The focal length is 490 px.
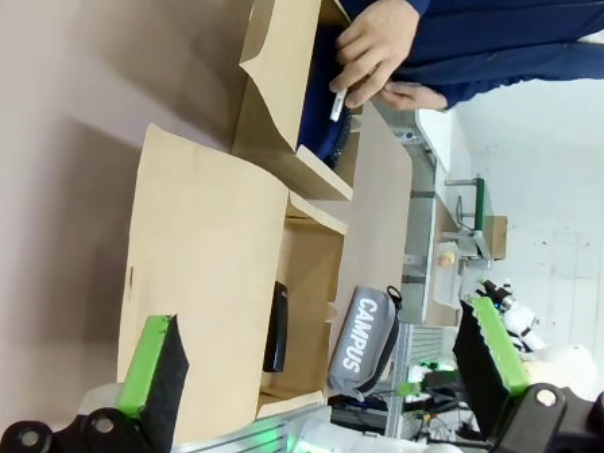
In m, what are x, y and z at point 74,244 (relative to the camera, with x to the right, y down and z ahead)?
(-0.186, 0.017, 0.371)

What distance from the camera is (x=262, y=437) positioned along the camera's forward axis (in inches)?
36.91

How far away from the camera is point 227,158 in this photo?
411 millimetres

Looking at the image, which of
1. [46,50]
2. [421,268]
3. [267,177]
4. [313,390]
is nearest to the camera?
[46,50]

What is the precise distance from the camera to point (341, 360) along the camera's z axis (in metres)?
0.872

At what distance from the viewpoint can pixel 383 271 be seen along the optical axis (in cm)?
110.9

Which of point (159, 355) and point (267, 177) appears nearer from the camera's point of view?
point (159, 355)

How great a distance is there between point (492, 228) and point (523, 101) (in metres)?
1.012

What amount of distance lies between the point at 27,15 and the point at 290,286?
0.481 m

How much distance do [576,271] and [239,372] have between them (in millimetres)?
3436

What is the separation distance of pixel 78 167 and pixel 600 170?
380.8 centimetres

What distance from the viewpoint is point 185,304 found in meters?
0.370

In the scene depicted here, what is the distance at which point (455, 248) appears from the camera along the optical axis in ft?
7.932

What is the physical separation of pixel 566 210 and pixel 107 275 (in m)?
3.623

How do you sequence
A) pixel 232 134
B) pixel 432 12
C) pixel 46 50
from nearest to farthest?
pixel 46 50, pixel 232 134, pixel 432 12

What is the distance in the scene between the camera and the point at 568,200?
3.322m

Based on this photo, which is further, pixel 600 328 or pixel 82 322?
pixel 600 328

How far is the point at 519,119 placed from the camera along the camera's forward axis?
3205 mm

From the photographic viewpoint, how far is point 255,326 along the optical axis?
46.1 cm

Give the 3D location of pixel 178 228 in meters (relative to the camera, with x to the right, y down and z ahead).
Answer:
(-0.094, 0.002, 0.366)

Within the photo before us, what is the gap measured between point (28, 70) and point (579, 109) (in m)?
3.416

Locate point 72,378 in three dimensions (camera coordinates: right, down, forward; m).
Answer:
(-0.193, 0.131, 0.370)

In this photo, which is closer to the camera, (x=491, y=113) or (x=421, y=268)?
(x=421, y=268)
